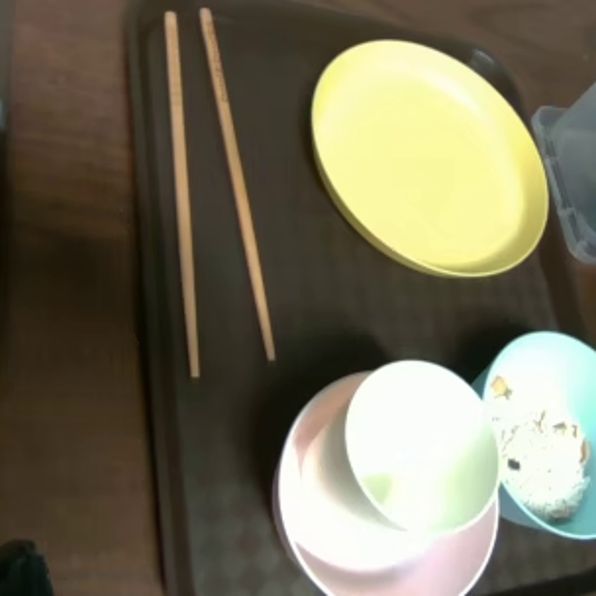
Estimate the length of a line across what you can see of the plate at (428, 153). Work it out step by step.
Physical span ≈ 18.5 cm
Opposite edges: (325, 68), (528, 253)
Span in the image = √((528 − 325)² + (253 − 68)²) = 275 px
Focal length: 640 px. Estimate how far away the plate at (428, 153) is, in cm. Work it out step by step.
Depth = focal length × physical span ÷ span in the image = 640 × 18.5 ÷ 275 = 43.1 cm
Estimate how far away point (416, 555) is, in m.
0.330
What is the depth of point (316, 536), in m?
0.315
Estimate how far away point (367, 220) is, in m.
0.409
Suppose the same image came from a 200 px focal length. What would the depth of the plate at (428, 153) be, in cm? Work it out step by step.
Depth = focal length × physical span ÷ span in the image = 200 × 18.5 ÷ 275 = 13.5 cm
